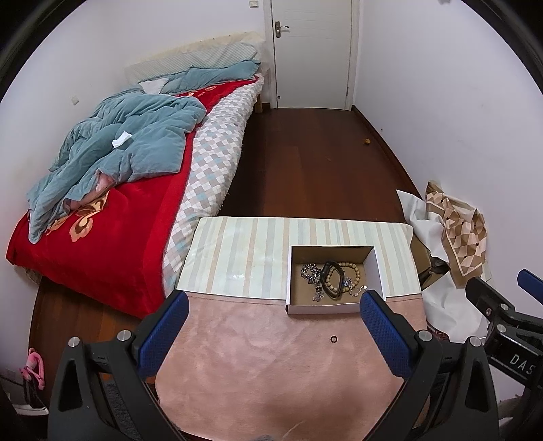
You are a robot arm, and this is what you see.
Tell me: the surface at x=235, y=240 or the surface at x=154, y=119, which is nearer the camera? Format: JSON
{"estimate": "surface at x=235, y=240"}
Estimate depth: the surface at x=331, y=345. In cm, please. Format: JSON
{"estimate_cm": 35.0}
What's the camera's distance to the surface at x=343, y=164 (cm)? Format: JSON
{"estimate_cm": 140.9}
What's the distance to the surface at x=316, y=64 from the camera position (cm)? Format: JSON
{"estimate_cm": 163.1}
